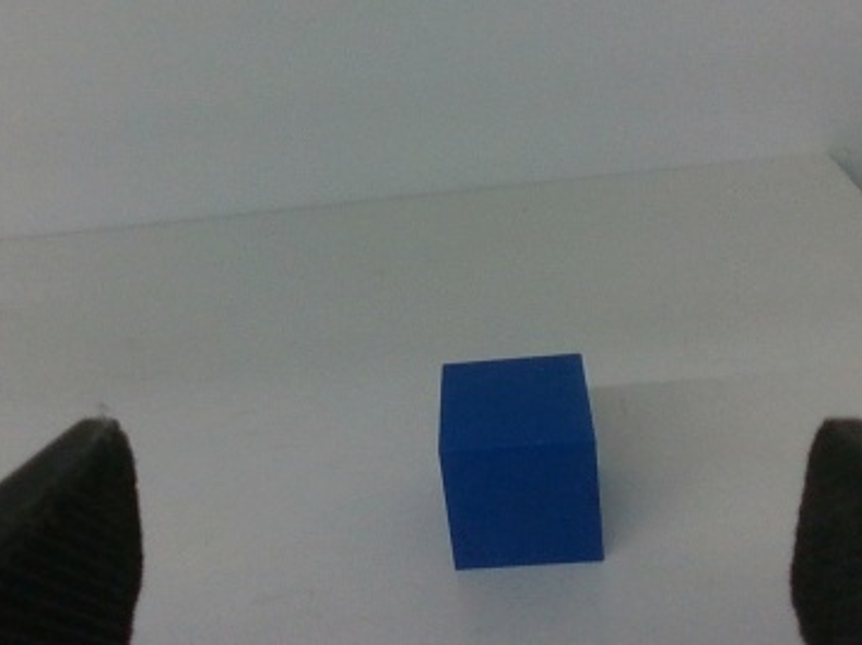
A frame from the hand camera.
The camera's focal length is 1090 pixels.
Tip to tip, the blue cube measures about 0.068 metres.
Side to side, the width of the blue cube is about 0.048 metres.
